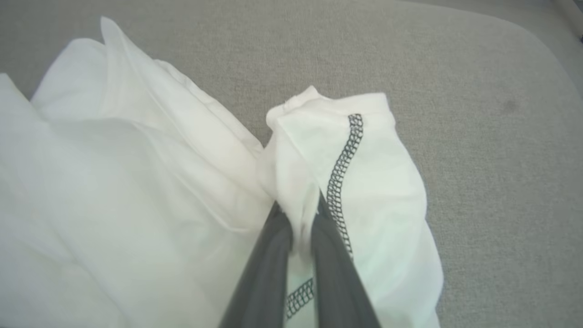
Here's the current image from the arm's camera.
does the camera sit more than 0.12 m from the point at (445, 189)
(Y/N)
Y
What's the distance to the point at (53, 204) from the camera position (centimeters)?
~13.1 cm
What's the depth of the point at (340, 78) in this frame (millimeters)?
~204 mm
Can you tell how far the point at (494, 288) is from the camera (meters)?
~0.156 m
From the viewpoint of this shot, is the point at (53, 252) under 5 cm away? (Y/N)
N
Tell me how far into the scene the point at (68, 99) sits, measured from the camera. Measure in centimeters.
~15.8 cm
